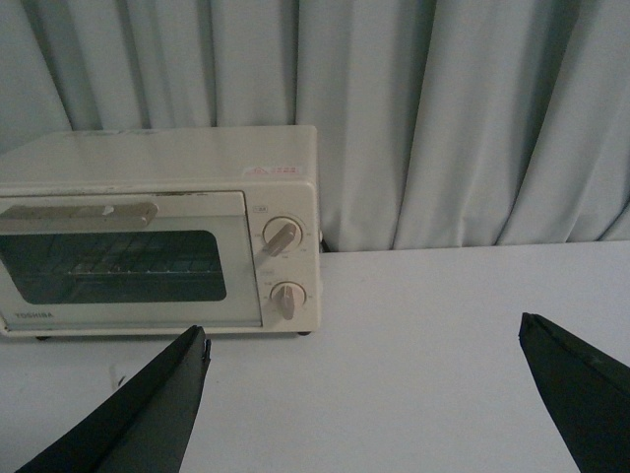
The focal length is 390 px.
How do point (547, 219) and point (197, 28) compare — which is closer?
point (197, 28)

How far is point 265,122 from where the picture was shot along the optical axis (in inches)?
20.44

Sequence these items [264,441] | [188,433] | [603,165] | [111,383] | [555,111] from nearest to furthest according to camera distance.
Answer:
[188,433] < [264,441] < [111,383] < [555,111] < [603,165]

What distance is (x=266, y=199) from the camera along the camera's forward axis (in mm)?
350

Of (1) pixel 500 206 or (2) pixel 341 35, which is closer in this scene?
(2) pixel 341 35

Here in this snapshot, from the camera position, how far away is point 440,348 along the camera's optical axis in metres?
0.45

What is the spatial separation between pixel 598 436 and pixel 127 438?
8.9 centimetres

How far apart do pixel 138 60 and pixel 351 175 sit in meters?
0.31

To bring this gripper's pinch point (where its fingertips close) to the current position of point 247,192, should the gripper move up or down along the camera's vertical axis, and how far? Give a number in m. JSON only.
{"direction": "up", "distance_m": 0.066}

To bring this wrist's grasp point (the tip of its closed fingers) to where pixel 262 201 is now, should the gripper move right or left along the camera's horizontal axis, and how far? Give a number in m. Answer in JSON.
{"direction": "left", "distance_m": 0.055}

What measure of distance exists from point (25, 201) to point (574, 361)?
41.6cm

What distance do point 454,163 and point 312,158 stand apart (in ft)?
0.78

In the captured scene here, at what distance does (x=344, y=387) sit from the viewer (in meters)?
0.41

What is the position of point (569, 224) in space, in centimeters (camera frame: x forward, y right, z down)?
(60.4, 39.4, -2.7)

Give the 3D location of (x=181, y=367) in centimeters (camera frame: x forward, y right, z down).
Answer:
(8.4, -2.9, 2.7)

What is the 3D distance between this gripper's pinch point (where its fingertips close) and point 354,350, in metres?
0.37

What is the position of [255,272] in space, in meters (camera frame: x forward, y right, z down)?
(0.391, -0.060, 0.031)

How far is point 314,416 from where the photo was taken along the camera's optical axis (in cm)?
37.9

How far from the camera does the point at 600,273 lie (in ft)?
1.86

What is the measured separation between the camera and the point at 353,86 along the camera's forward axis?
0.48 meters

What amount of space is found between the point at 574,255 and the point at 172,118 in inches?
24.71

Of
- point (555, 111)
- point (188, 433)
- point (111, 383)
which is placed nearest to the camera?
point (188, 433)

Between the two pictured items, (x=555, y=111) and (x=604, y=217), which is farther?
(x=604, y=217)

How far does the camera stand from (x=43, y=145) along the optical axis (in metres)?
0.47

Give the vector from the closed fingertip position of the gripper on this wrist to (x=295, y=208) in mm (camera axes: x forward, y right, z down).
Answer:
(254, -26, -52)

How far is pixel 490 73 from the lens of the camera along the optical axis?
0.48 metres

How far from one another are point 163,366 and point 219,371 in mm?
372
